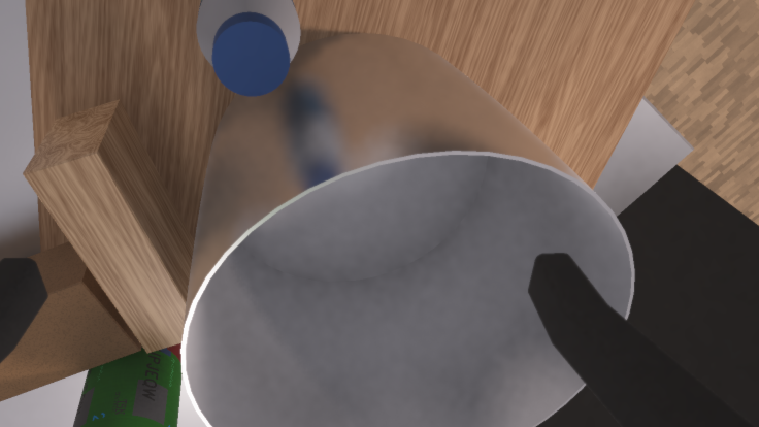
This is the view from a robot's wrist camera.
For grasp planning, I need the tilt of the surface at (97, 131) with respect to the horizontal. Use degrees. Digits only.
90
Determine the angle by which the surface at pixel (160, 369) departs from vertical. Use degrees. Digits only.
0
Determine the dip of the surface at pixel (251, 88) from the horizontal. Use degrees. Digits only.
0
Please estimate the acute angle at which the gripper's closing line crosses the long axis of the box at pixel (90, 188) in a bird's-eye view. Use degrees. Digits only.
76
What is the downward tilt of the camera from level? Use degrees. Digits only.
53
